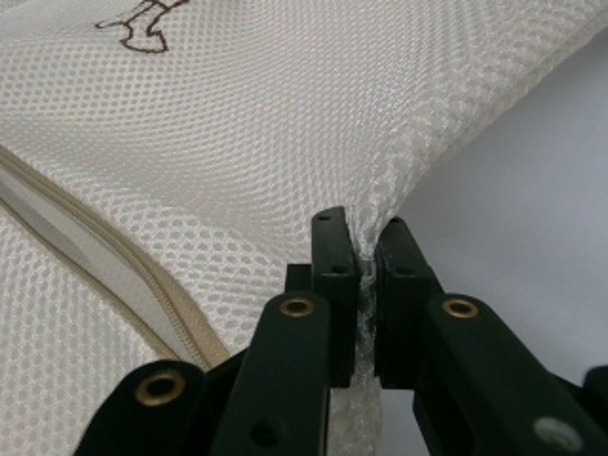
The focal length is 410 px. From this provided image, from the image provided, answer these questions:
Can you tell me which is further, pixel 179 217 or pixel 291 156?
pixel 291 156

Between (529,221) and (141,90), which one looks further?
(141,90)

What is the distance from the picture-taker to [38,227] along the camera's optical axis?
0.492 feet

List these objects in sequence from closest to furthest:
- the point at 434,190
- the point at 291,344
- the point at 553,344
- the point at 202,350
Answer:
the point at 291,344 < the point at 202,350 < the point at 553,344 < the point at 434,190

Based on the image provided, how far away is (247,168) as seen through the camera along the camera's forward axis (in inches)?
6.46

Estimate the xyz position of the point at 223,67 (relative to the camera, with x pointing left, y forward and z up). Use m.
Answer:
(0.038, 0.194, 0.075)

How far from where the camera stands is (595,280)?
0.426 feet

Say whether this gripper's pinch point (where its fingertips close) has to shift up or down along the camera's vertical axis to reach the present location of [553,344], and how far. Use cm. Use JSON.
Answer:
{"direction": "down", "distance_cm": 3.0}

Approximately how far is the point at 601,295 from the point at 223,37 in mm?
191

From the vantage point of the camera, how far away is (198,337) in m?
0.097

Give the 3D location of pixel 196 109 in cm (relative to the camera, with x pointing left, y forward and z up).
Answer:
(4.7, 18.4, 5.2)

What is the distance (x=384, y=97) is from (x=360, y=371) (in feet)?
0.359

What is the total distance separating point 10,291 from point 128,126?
81mm

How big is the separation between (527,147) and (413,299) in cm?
11.9

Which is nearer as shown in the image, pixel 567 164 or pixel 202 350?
pixel 202 350

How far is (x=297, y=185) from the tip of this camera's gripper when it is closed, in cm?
4.9

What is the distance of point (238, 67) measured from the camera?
193 mm

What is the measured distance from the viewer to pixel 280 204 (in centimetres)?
14.7

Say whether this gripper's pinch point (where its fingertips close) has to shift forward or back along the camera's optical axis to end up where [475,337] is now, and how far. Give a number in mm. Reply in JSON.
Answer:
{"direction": "back", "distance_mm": 52}

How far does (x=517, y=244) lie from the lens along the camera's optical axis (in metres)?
0.142

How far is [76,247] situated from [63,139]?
0.068 m

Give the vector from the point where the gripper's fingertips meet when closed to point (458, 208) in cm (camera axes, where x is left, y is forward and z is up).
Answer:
(-4.6, 4.2, 1.4)

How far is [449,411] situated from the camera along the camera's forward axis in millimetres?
63

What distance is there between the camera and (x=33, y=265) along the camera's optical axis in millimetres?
138

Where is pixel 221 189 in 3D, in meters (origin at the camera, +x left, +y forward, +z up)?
(0.031, 0.156, 0.015)

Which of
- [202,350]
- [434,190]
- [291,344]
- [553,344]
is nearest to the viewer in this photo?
[291,344]

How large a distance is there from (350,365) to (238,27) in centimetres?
18.2
